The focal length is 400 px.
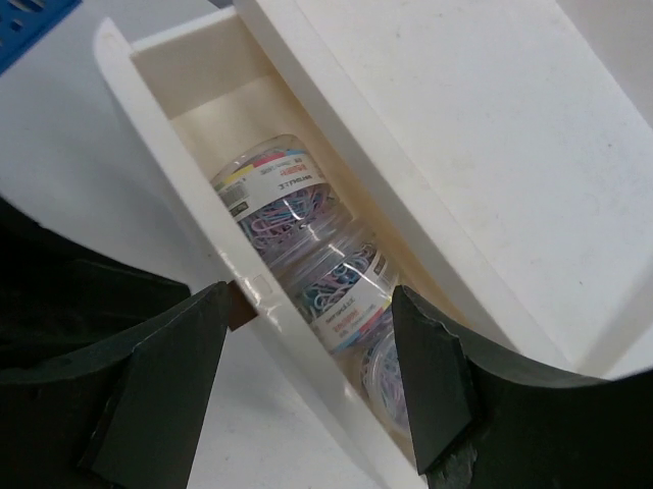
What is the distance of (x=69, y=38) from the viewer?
393 mm

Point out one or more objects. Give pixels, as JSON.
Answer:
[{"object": "brown handle", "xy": [240, 304]}]

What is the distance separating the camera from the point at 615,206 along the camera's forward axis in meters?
0.227

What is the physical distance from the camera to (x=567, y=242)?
212 millimetres

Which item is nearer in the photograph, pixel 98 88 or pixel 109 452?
pixel 109 452

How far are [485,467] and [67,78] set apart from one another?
46.9 cm

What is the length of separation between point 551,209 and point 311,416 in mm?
283

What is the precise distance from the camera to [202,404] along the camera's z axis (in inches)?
4.77

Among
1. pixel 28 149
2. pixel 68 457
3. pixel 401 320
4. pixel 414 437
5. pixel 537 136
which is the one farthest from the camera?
pixel 28 149

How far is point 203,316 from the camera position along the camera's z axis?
0.395ft

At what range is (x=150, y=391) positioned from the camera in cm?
8.5

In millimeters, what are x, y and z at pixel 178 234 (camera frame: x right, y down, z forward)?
(-143, -15, 384)

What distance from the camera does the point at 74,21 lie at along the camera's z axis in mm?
398

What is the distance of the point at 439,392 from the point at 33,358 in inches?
6.08

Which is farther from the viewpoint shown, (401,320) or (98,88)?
(98,88)

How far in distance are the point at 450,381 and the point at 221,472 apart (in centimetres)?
33.8

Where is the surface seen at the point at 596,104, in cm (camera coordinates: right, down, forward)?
(16.4, -8.9, 24.0)

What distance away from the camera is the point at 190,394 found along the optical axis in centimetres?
10.9
